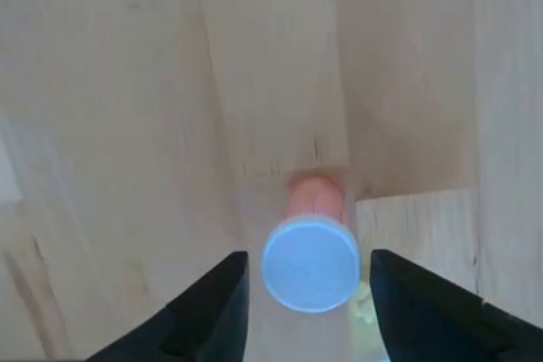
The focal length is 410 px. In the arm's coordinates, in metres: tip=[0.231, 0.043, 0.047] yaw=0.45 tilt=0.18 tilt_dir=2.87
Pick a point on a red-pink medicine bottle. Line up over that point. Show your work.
Red-pink medicine bottle: pixel (311, 262)
Spot straight below the gripper: (315, 267)
Gap right in the image ≈ 0.000 m
Gap up in the image ≈ 0.004 m
Image right, in the arm's axes = (cos(yaw), sin(yaw)) = (cos(0.45), sin(0.45)) = (0.900, 0.435)
Image up, in the arm's axes = (-sin(yaw), cos(yaw)) = (-0.435, 0.900)
Move = gap right × image right + gap up × image up = 0.000 × (0.900, 0.435) + 0.004 × (-0.435, 0.900) = (-0.002, 0.004) m
Goal = tip + move = (0.231, 0.043) + (-0.002, 0.004) = (0.229, 0.047) m
Distance to move = √((-0.002)² + 0.004²) = 0.004 m
Already lined up (within 0.02 m)? 0.004 < 0.02, so yes
